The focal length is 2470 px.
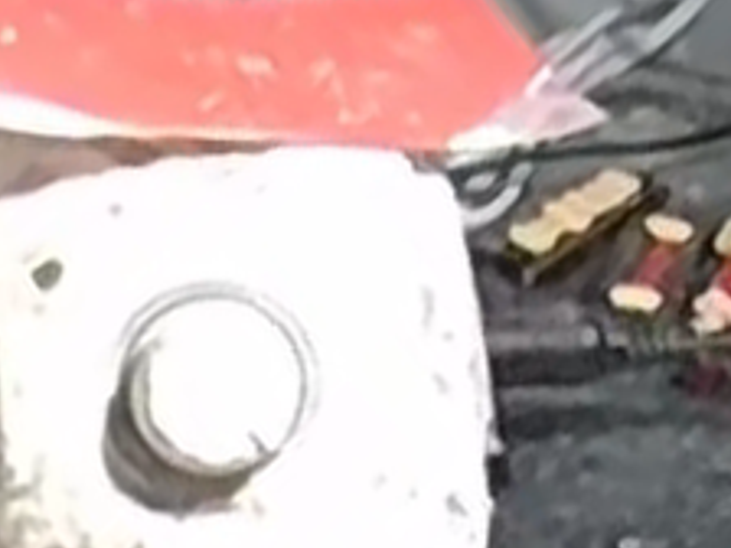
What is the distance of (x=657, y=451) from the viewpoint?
1.736 ft

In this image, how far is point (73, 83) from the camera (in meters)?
0.468

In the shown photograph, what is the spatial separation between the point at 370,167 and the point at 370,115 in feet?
0.047

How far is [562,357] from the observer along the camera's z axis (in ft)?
1.668

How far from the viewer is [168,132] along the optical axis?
46.5 cm

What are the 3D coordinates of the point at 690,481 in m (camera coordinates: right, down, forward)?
(0.068, 0.044, 0.519)

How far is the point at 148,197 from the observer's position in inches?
18.32

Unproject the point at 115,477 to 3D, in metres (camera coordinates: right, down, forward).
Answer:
(-0.044, 0.036, 0.447)

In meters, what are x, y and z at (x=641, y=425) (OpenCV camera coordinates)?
(0.060, 0.033, 0.540)

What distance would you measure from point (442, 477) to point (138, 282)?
0.067 metres

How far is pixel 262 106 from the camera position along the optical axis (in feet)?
1.583

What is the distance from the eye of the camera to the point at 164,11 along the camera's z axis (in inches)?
20.43

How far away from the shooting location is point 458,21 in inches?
20.94

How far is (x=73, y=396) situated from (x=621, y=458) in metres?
0.133

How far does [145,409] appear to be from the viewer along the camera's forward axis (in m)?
0.436
